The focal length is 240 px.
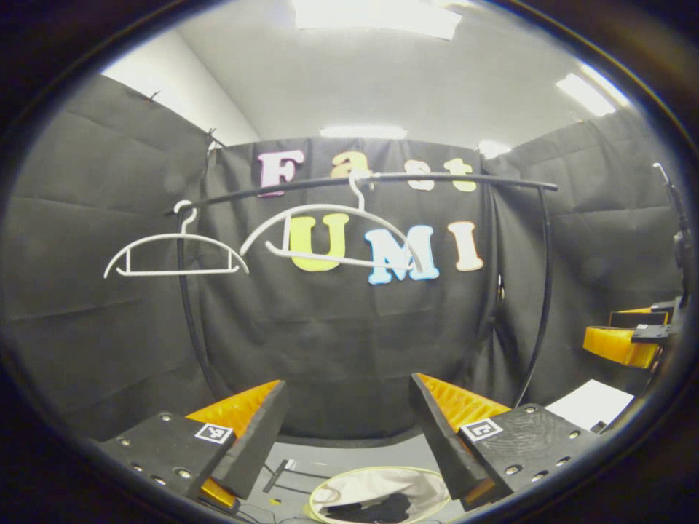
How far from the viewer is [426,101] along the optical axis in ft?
6.546

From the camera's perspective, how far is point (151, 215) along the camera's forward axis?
77.8 cm

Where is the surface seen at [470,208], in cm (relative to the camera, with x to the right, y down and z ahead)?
(76.5, -38.4, 129.1)

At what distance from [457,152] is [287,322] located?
62.64 inches

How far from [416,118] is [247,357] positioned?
326.5cm

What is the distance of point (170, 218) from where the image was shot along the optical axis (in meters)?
0.907

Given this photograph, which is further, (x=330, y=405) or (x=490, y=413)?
(x=330, y=405)

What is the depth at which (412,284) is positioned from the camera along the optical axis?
1184 millimetres

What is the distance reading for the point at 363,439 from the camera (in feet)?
3.123

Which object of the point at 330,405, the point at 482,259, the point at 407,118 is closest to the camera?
the point at 330,405

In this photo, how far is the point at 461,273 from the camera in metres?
1.215

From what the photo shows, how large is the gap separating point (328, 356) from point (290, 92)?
297.1 cm

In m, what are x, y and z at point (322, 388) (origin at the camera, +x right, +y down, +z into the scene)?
(-0.134, 0.736, 1.027)

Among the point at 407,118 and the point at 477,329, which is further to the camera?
the point at 407,118

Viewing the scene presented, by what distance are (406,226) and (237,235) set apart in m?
0.933

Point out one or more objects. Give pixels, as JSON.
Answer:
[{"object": "black rail", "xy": [381, 178]}]

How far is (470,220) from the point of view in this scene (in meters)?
1.287

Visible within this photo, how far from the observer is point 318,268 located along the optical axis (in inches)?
45.52
